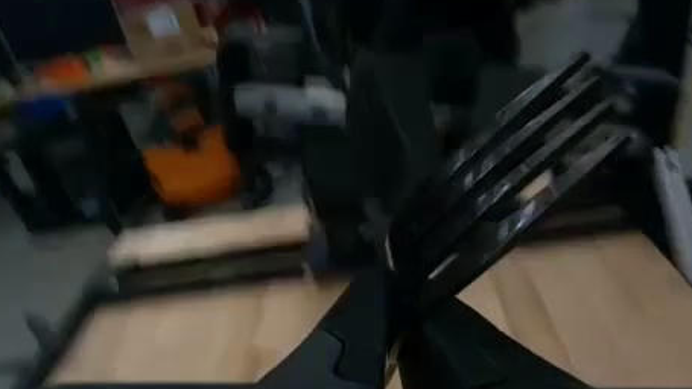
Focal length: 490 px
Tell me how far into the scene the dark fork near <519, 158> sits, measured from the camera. ~0.3 ft
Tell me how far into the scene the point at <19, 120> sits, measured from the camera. ~10.0 ft
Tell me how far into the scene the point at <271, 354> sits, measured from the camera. ~1.8 ft
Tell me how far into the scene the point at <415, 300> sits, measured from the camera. ~0.3 ft
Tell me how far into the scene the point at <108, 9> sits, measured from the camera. ~13.0 ft
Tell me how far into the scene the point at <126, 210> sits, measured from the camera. ~9.0 ft
